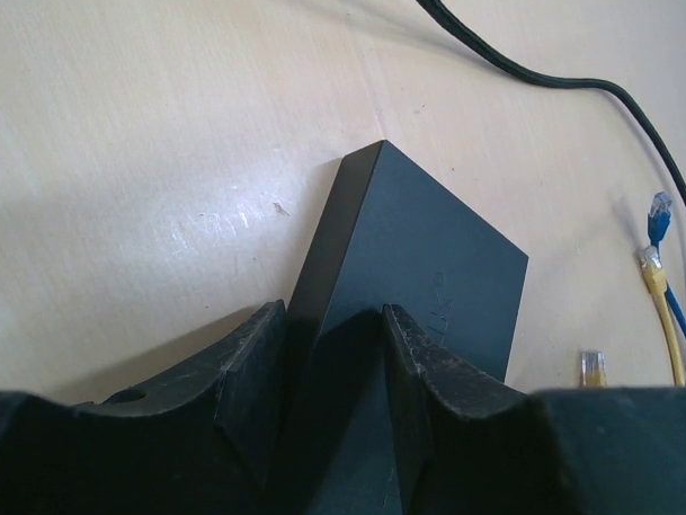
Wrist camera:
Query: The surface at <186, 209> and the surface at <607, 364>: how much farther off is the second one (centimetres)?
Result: 16.4cm.
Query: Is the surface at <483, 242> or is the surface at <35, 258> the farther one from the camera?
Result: The surface at <483, 242>.
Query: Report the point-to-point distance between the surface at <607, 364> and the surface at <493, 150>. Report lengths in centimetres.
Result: 18.0cm.
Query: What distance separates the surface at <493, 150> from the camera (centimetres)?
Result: 23.4cm.
